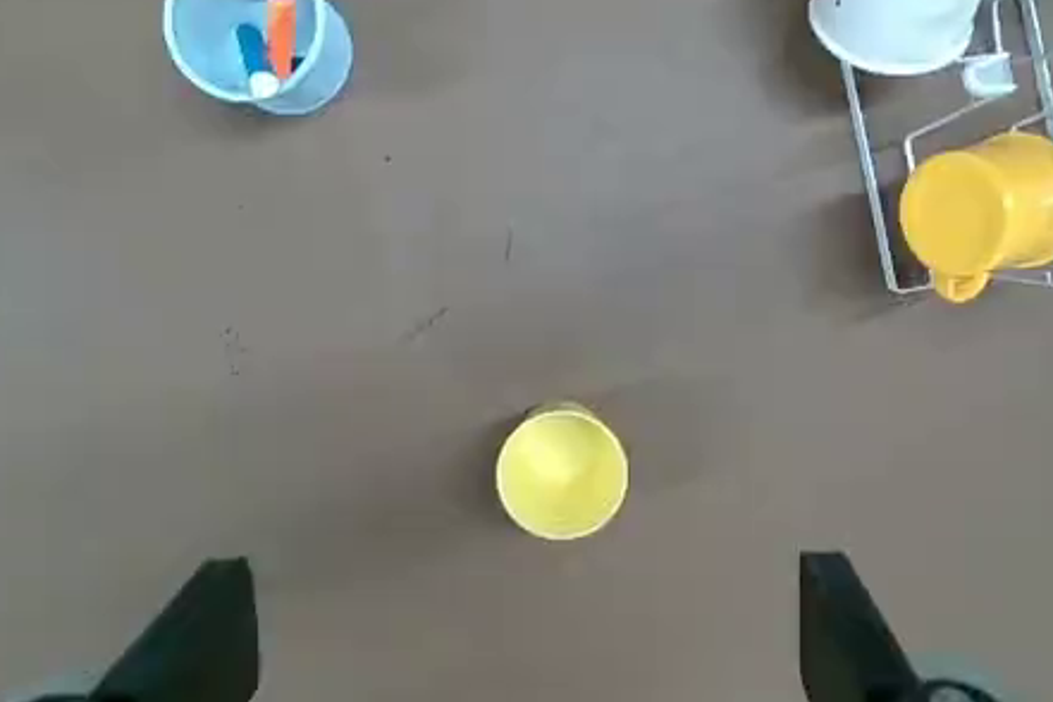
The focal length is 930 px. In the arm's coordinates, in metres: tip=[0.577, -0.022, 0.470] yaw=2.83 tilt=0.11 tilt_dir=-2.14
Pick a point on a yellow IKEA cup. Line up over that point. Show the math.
Yellow IKEA cup: pixel (994, 206)
Where the gripper would land: (557, 309)
Gap right in the picture: about 0.218 m
Gap up in the picture: about 0.063 m
Picture right, in the arm's axes = (cos(yaw), sin(yaw)) = (cos(2.83), sin(2.83)) = (-0.952, 0.307)
Picture up, in the arm's axes = (-sin(yaw), cos(yaw)) = (-0.307, -0.952)
Move = gap right * picture right + gap up * picture up = 0.218 * (-0.952, 0.307) + 0.063 * (-0.307, -0.952) = (-0.227, 0.007) m
New position = tip + move = (0.577, -0.022) + (-0.227, 0.007) = (0.350, -0.015) m
Length of the move = sqrt((-0.227)^2 + 0.007^2) = 0.227 m
Lined up before moving (within 0.02 m)? 0.227 >= 0.02, so no
